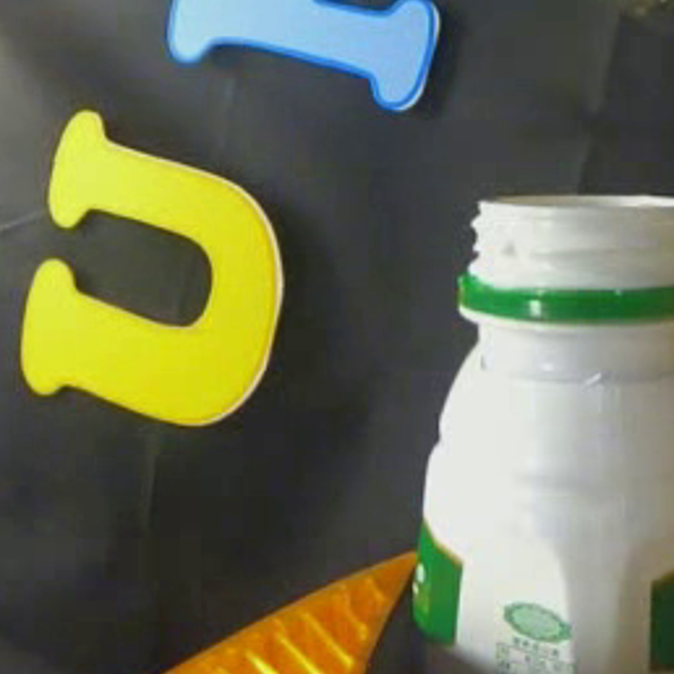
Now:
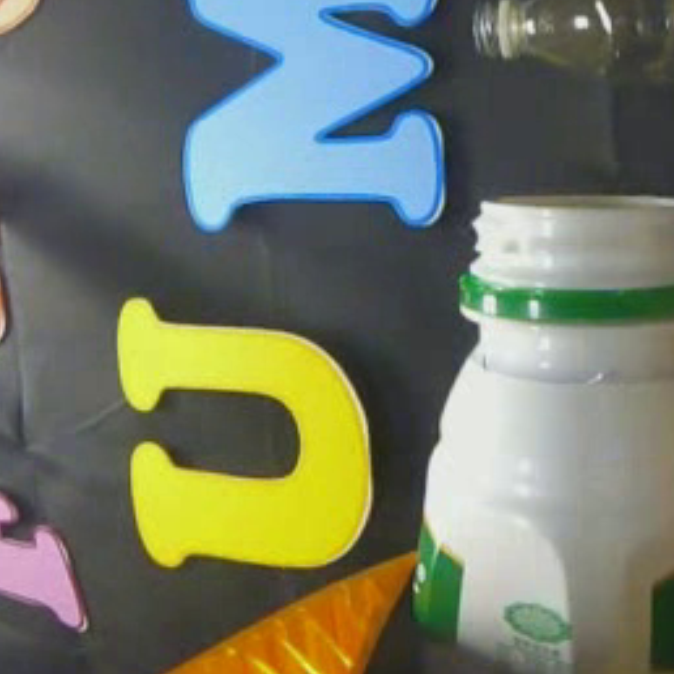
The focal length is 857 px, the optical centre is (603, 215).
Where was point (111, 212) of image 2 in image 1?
[88, 20]
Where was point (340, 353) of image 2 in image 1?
[276, 213]
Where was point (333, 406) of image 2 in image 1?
[253, 264]
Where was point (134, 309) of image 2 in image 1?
[83, 122]
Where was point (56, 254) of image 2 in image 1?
[21, 49]
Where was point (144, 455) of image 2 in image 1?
[49, 273]
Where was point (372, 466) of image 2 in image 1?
[277, 334]
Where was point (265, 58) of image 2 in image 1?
out of view
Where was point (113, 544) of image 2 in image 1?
out of view
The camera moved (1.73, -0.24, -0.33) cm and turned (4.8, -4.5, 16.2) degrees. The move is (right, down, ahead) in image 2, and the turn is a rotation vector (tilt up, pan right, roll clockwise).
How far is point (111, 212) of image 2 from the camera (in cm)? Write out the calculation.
In image 1: (88, 20)
Lens distortion: too large to triangulate
Depth ~ 81.8 cm
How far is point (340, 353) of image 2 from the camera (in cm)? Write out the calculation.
In image 1: (276, 213)
Lens distortion: too large to triangulate
Depth ~ 77.2 cm
